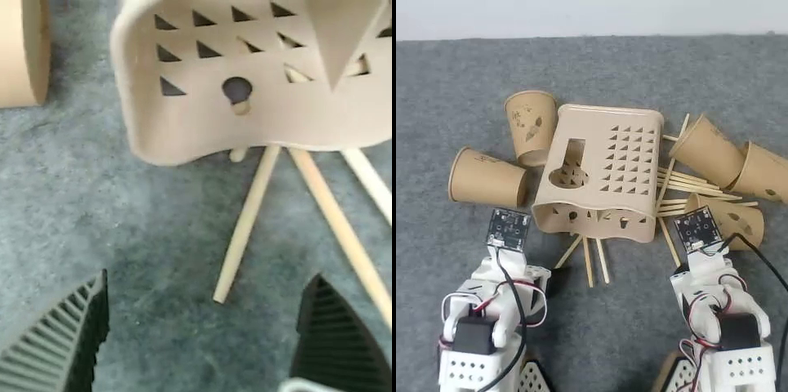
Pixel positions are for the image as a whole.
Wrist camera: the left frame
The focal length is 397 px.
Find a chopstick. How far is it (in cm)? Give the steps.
Position in the image: (247, 220)
Edges: (217, 302), (272, 146)
Apparent span = sqrt((272 - 217)^2 + (302 - 146)^2) = 165 px
Physical span: about 6.0 cm
Depth = focal length * physical span / apparent span = 397 * 6.0 / 165 = 14.4 cm
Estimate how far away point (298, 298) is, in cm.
13.7
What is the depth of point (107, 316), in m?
0.119
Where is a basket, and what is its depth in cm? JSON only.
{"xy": [290, 124], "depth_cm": 14.3}
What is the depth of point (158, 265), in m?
0.141
